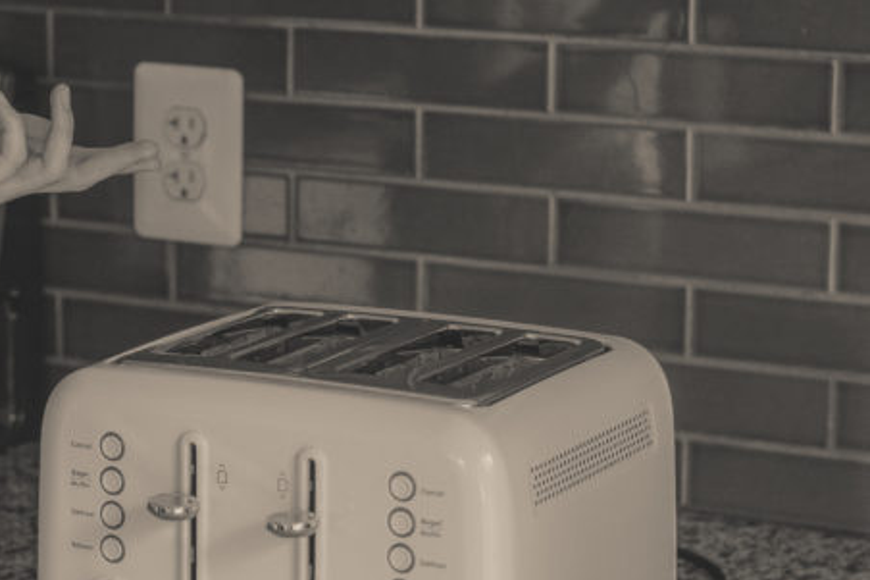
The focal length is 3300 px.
### Using depth, how far is the outlet cover plate at 191,153 from the toaster top panel at 378,349?
0.46 m

### How far off is the outlet cover plate from whoever took this picture?
2.23 m

### Has the toaster top panel at 378,349 got more than 1.1 m of space between it and the camera? Answer yes or no.
yes

### Between point 77,546 and point 782,540, which is at greater depth?
point 782,540

### Work out how far the toaster slot at 314,343 is from the camera's viewpoint.
1.84 m

### Under 2.4 m from the camera, point 312,397? Answer yes or no.
yes

### Length of the straight line joining point 653,95 and the toaster slot at 314,343?
0.34 m

